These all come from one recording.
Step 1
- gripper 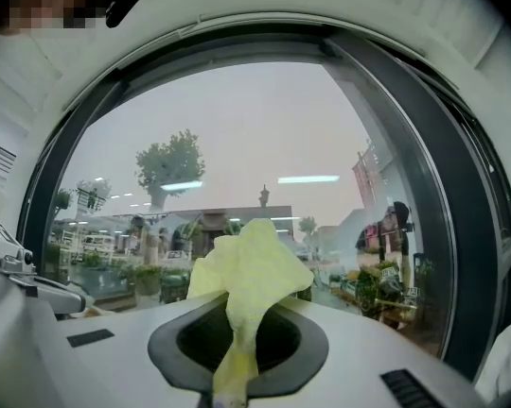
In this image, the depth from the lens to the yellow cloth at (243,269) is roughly 0.074 m.
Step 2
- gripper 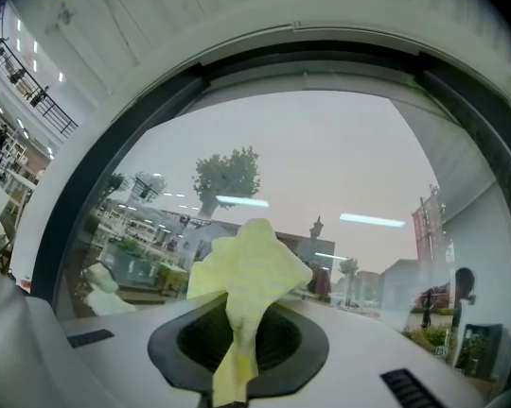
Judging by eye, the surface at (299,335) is 0.051 m from the camera.
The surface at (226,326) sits 0.066 m from the camera.
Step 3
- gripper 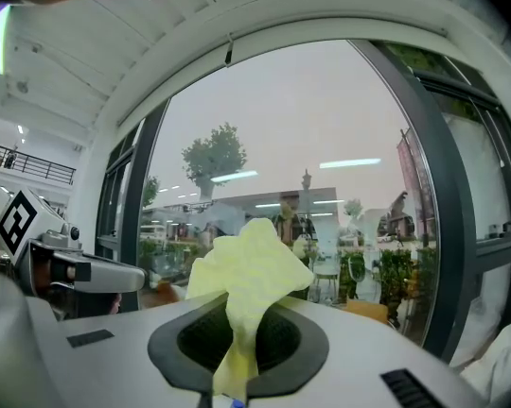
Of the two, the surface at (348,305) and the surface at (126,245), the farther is the surface at (126,245).
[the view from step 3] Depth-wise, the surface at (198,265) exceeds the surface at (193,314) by 0.040 m.
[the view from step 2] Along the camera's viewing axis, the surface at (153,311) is 0.054 m out.
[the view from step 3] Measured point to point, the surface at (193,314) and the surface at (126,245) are 1.082 m apart.
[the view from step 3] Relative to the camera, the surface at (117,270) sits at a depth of 0.098 m.
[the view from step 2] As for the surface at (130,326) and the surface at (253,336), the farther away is the surface at (253,336).
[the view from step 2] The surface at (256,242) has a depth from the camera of 0.082 m.
